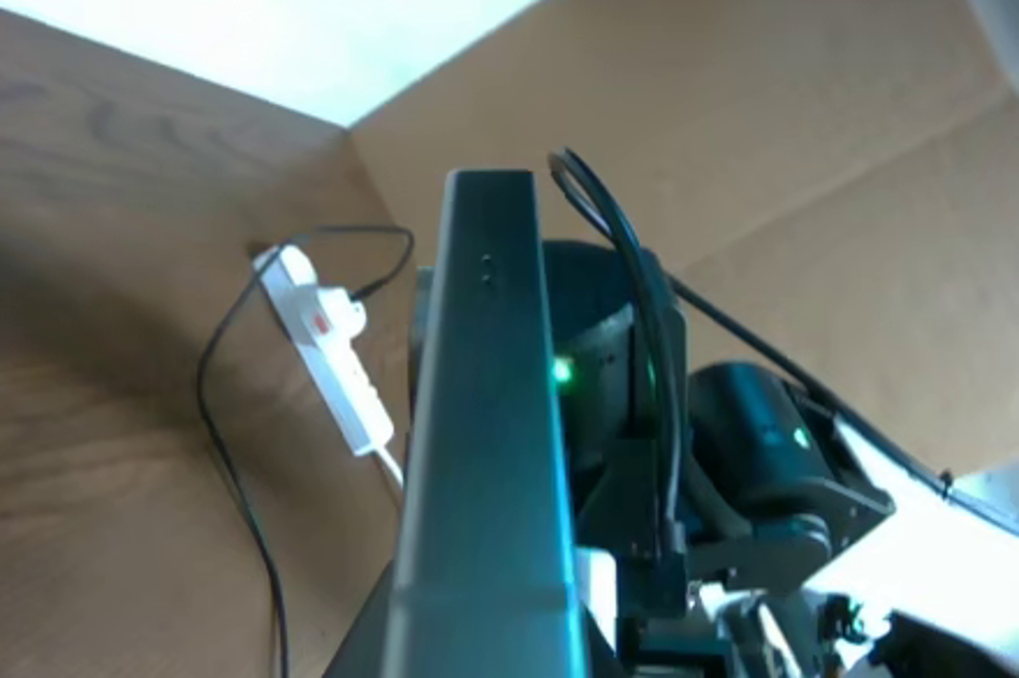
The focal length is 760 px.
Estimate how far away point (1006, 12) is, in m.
2.835
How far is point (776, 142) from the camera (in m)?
0.945
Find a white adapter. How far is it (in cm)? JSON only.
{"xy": [323, 318], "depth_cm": 65.9}
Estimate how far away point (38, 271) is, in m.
0.453
